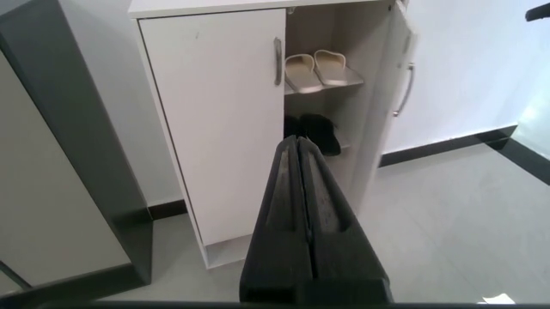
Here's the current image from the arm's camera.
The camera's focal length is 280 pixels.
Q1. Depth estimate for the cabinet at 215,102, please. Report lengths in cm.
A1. Estimated at 53.8 cm.

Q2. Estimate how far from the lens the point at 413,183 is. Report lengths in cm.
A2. Roughly 115.5 cm from the viewpoint.

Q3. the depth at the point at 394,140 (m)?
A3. 1.216 m from the camera.

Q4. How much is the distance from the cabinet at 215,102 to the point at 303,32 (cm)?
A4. roughly 39.7 cm

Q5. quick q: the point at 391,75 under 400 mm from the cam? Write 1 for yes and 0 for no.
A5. 0

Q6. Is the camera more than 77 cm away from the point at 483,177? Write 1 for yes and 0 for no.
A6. 1

